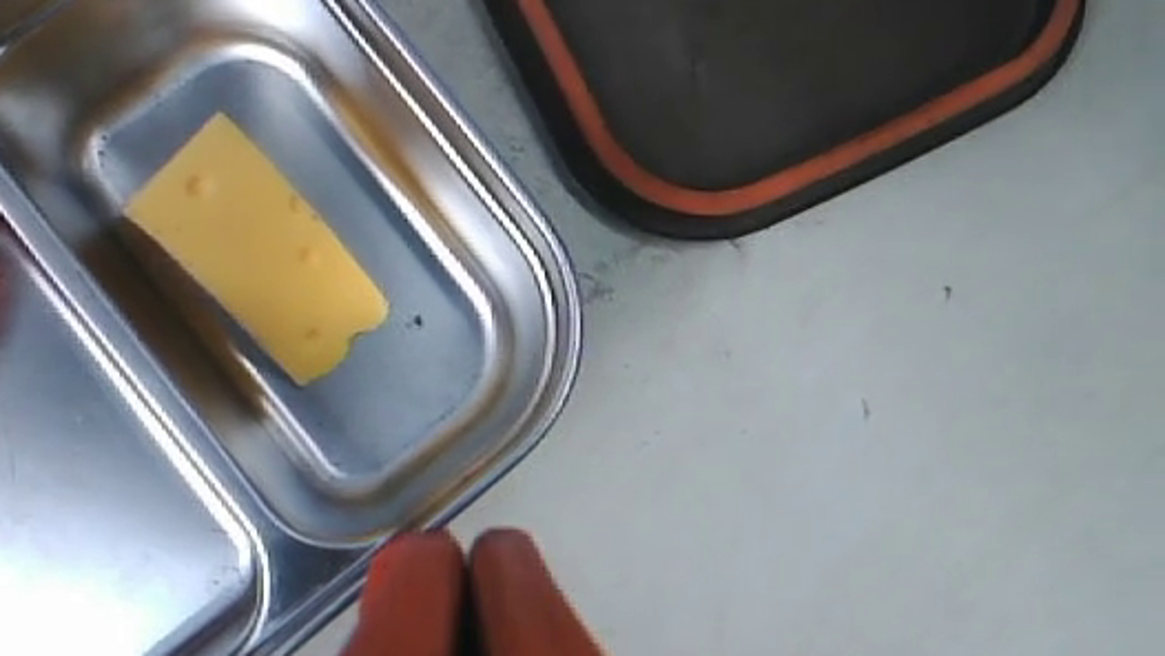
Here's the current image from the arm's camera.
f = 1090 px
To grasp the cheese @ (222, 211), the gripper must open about 3.2 centimetres.
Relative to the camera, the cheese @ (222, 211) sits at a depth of 25.3 centimetres.
